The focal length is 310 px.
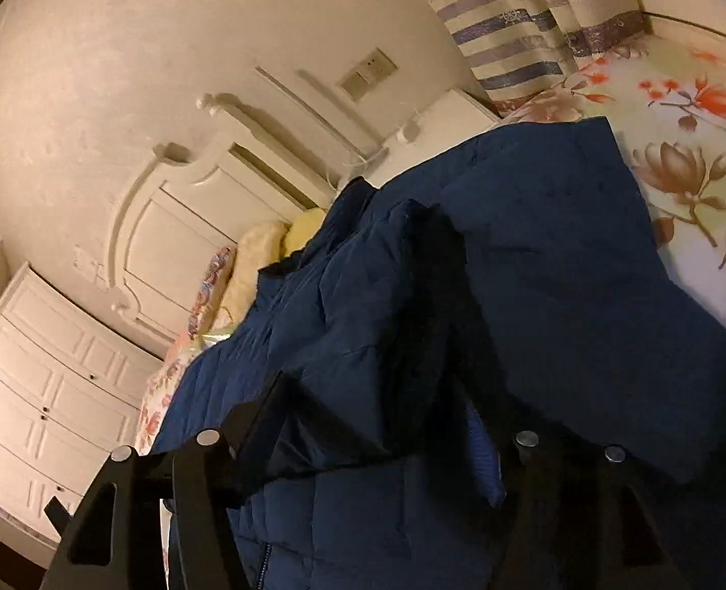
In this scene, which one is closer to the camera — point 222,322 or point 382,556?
point 382,556

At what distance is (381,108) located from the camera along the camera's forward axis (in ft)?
2.76

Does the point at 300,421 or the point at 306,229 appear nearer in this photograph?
the point at 300,421

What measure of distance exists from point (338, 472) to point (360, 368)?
0.169 feet

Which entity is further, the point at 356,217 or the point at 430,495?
the point at 356,217

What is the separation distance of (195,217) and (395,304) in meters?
1.24

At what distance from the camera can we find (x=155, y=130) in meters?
0.85

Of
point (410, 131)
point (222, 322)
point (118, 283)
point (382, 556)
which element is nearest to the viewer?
point (382, 556)

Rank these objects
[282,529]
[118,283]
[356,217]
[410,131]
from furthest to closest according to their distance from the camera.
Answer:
[118,283], [410,131], [356,217], [282,529]

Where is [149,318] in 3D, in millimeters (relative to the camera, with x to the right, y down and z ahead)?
(-1332, 140, 1625)

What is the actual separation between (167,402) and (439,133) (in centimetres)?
82.4

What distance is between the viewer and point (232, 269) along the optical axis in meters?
1.03

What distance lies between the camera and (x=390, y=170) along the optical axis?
0.74 meters

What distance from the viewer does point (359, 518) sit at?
0.10 m

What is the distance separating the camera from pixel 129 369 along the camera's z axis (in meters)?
1.78

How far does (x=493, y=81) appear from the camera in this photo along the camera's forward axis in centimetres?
49.9

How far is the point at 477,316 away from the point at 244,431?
100 millimetres

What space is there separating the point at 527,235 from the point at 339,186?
95.4 cm

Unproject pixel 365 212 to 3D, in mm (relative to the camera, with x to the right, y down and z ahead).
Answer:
(3, -78, 291)

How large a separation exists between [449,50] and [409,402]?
38.30 inches

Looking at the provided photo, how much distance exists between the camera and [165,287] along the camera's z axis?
1.41 metres

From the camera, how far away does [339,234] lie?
0.28 metres

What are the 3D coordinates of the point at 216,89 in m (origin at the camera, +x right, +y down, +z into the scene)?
(-0.476, -0.665, 0.775)
